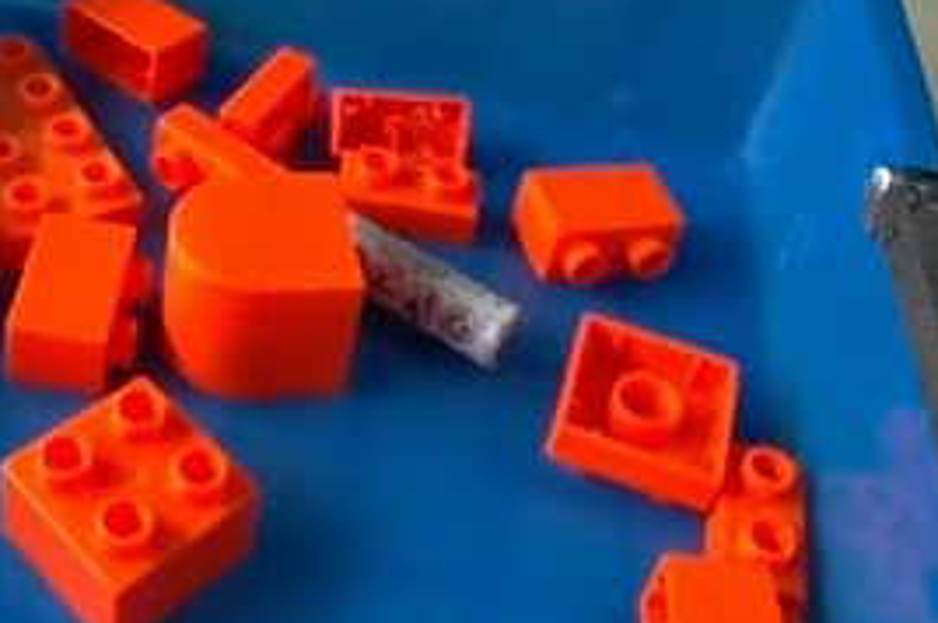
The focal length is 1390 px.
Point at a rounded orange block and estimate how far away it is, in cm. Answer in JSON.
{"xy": [264, 285], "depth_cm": 23.5}
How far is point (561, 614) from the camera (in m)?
0.226
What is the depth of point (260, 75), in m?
0.310
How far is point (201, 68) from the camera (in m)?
0.323
